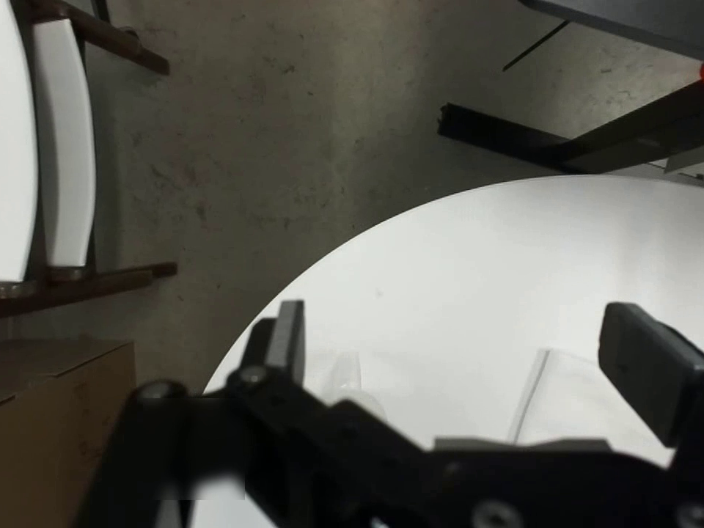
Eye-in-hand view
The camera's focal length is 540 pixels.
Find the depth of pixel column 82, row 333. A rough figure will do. Roughly 145 cm from the viewpoint.
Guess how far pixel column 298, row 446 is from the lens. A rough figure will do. Depth: 9 cm.
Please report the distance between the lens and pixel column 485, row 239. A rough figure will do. 55 cm or so.
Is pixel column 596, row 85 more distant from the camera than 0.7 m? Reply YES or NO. YES
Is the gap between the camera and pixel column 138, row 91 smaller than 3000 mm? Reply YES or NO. YES
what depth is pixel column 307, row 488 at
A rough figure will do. Its depth is about 10 cm.
